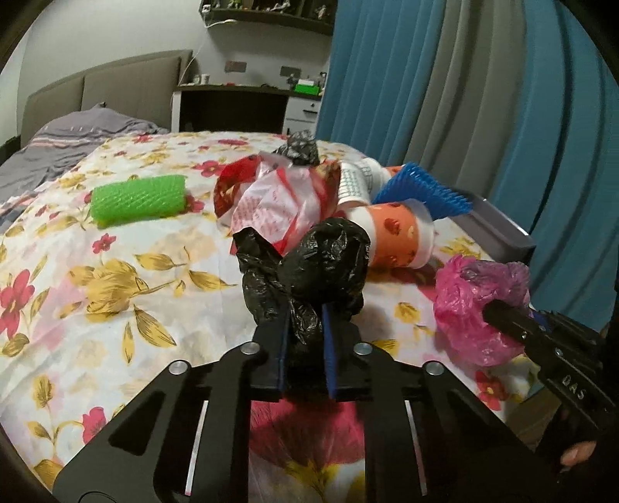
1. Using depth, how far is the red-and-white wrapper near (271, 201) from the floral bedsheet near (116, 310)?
14.2 cm
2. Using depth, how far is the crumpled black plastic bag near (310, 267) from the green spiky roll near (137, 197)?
22.1 cm
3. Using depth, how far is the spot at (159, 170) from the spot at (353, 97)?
99.1 cm
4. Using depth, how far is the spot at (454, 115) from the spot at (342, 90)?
76.1 cm
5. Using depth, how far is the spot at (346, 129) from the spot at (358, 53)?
43.4 cm
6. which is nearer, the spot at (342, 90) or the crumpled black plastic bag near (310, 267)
the crumpled black plastic bag near (310, 267)
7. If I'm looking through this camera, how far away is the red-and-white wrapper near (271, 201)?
16.0 cm
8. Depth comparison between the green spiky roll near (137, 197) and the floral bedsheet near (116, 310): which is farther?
the green spiky roll
